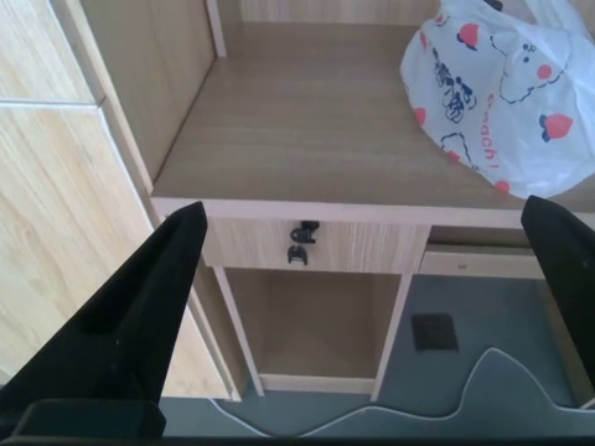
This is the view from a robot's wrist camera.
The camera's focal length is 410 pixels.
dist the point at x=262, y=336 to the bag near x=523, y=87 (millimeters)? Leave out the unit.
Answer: 726
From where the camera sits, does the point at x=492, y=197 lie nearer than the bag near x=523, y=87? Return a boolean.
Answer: False
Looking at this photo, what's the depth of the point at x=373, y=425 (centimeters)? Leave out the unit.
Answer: 93.5
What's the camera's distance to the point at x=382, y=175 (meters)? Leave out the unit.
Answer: 0.480
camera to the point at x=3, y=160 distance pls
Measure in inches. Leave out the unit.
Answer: 17.7
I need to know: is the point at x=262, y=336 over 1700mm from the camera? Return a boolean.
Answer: False
